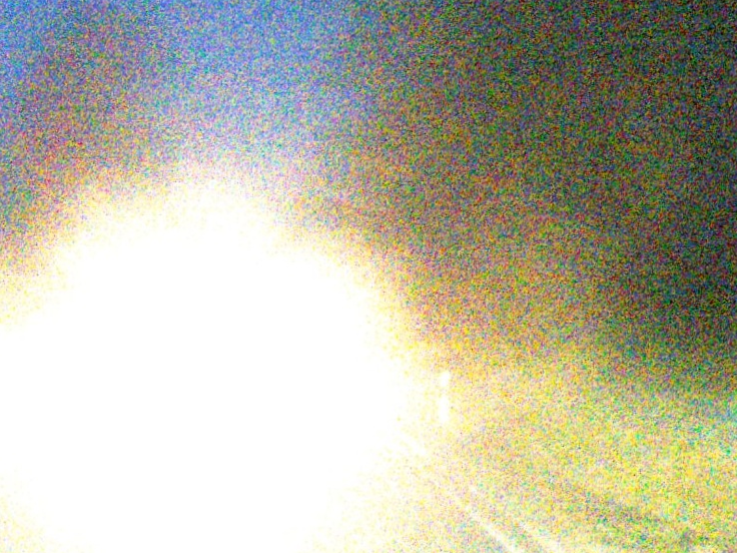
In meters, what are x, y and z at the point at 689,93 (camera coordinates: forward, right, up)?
(26.58, 5.19, 2.81)

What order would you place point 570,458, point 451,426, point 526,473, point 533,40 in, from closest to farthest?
point 526,473 < point 570,458 < point 451,426 < point 533,40

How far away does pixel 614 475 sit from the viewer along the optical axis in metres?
17.1

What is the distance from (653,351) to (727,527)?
18.0 meters

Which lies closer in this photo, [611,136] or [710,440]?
[710,440]

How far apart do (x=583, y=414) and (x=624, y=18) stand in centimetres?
808

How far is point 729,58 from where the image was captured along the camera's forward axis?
2226 cm

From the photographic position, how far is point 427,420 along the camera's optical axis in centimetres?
2825

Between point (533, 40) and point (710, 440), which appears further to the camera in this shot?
point (533, 40)

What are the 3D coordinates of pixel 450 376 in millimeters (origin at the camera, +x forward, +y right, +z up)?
(28115, 1418, -1655)

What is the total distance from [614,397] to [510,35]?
1143 centimetres

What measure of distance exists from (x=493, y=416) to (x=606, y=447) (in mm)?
9603

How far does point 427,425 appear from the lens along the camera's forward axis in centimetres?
2809

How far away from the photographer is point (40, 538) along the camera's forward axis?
12825 mm

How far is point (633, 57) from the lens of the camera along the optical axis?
2859 centimetres

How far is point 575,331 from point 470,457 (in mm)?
19962

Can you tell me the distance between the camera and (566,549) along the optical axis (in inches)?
475

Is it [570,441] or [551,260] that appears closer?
[570,441]

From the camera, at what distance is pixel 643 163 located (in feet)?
93.6

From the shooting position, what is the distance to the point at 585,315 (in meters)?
39.3

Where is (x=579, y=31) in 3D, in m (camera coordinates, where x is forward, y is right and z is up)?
(29.13, 3.73, 4.14)

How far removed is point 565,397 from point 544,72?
8.12 metres

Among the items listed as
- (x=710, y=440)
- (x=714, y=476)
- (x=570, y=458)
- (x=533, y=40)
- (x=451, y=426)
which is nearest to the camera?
(x=714, y=476)
